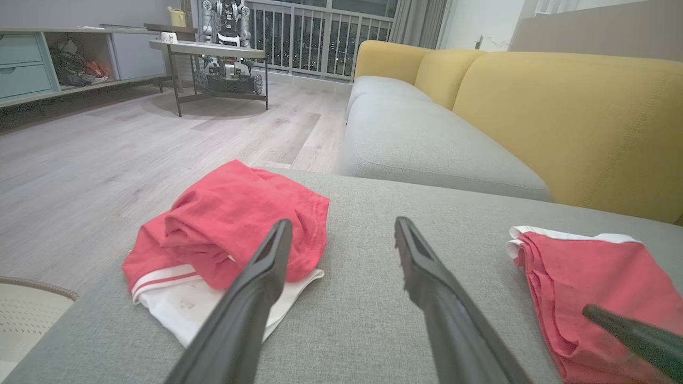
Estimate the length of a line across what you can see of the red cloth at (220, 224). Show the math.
Actual size ≈ 19.6 cm
Edges: (140, 228), (325, 221)
Size in the image = √((325 − 140)² + (228 − 221)²) = 185 px
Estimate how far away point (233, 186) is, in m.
0.238
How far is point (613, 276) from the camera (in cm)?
23.5
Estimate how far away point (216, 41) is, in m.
2.248
